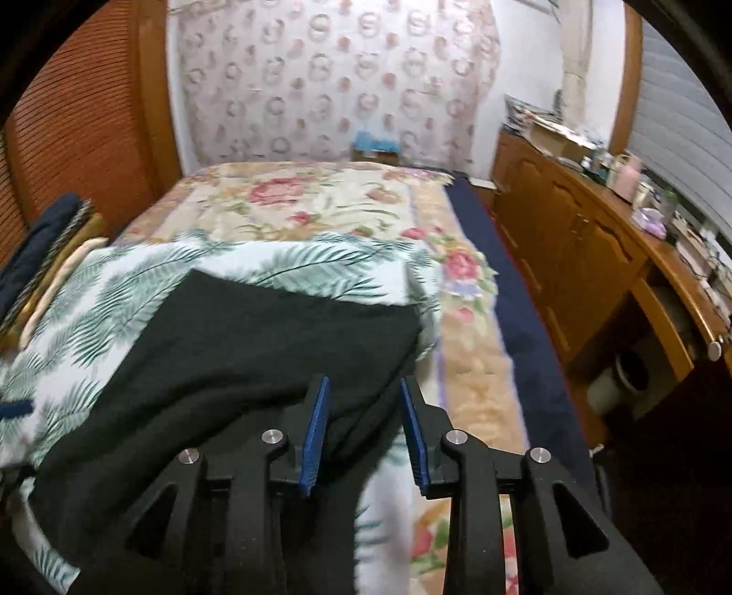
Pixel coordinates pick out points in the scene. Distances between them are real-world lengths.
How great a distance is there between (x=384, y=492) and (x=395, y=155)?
1837mm

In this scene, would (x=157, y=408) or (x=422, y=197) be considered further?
(x=422, y=197)

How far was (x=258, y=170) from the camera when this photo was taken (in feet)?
3.98

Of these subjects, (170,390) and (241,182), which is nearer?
(170,390)

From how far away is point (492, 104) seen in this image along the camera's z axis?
4.676 feet

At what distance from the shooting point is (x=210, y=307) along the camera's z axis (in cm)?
20.9

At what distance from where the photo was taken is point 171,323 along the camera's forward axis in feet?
0.63

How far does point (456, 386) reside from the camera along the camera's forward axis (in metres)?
0.47

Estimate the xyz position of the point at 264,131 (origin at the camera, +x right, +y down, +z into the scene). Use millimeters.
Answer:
(-727, -1307, 1664)

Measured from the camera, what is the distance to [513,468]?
0.206 feet

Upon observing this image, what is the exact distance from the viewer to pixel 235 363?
154mm

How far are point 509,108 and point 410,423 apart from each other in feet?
7.15

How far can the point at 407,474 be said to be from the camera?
153 mm

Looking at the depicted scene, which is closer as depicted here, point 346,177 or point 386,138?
point 346,177

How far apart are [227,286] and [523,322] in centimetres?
62.2

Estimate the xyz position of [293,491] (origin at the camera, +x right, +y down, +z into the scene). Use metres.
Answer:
(-0.018, 0.046, 0.060)

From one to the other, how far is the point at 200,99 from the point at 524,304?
241.4 centimetres
